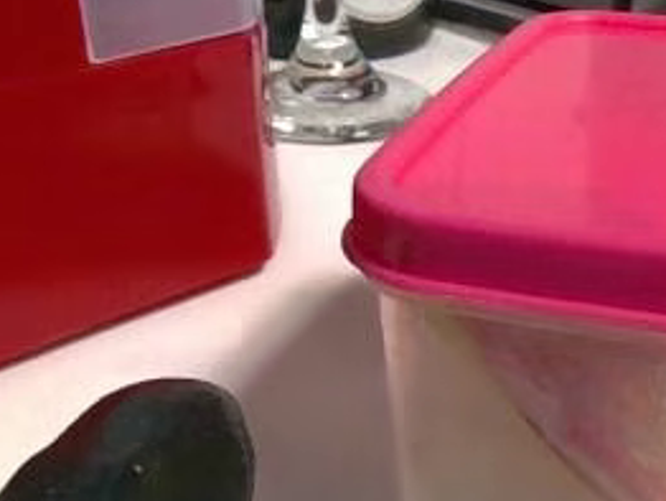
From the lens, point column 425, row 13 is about 38.4 centimeters away.
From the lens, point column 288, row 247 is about 26.1 centimeters away.
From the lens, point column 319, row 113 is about 33.0 centimeters away.
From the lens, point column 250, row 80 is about 21.8 centimeters away.
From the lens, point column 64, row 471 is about 7.8 centimeters away.
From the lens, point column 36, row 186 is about 19.8 centimeters away.
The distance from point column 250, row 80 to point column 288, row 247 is 5.5 centimeters.
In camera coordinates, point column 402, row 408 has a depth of 12.1 centimeters.
